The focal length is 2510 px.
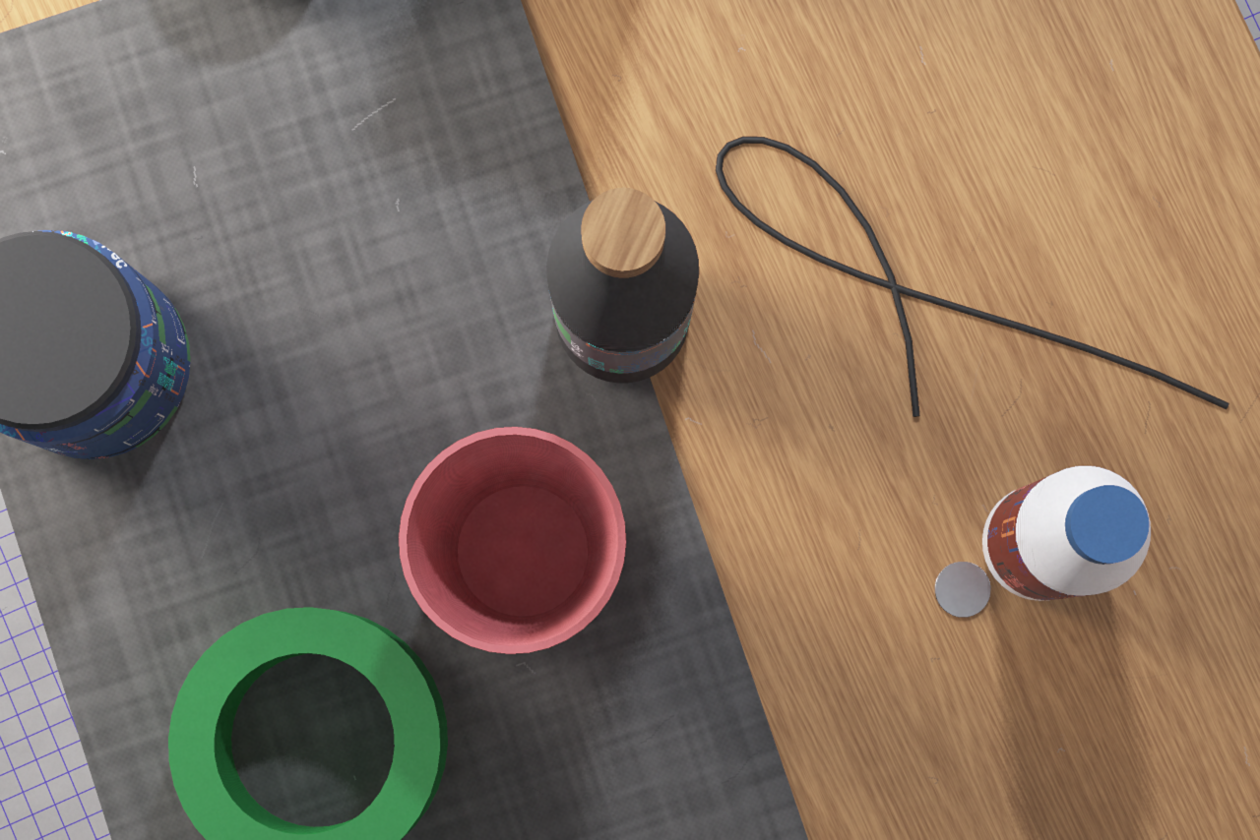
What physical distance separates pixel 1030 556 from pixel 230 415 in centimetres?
36.0

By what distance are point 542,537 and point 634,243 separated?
0.816ft

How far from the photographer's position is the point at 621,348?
39.17 inches

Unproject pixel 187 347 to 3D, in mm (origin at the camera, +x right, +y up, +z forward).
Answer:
(-195, 32, 1110)

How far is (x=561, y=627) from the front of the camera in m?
1.021

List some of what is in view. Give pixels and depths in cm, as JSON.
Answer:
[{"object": "jar", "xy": [85, 347], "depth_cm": 100.5}, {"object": "bottle", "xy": [1067, 535], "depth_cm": 96.9}]

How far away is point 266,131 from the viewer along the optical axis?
1131mm

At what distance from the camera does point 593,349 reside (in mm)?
1018

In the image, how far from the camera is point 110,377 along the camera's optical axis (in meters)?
1.004

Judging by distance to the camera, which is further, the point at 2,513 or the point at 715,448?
the point at 2,513

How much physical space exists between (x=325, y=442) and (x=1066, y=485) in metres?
0.332

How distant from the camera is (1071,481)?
996 mm

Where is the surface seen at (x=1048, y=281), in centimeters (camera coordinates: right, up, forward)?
(18.8, 6.2, 112.8)

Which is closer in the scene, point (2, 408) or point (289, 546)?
point (2, 408)

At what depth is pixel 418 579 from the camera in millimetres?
1009

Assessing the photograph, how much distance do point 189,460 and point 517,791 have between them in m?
0.206

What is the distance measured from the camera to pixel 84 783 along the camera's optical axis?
6.416ft

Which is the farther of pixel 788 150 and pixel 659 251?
pixel 788 150
